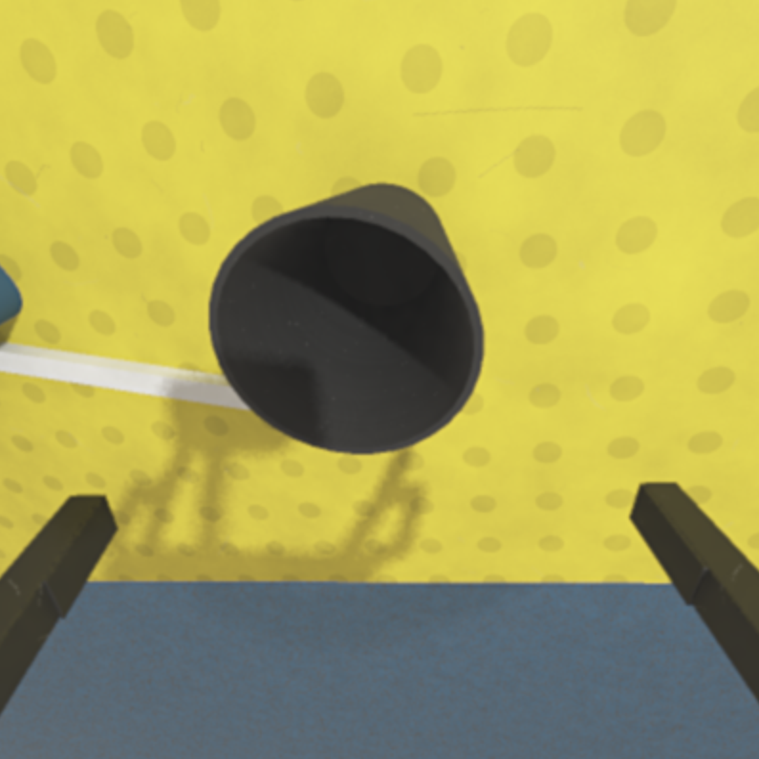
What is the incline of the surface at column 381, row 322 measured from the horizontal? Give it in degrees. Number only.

82

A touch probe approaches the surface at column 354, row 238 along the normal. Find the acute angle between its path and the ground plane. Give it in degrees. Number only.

90

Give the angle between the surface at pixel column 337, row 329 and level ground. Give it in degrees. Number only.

82

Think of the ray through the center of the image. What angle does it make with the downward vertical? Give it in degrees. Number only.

34

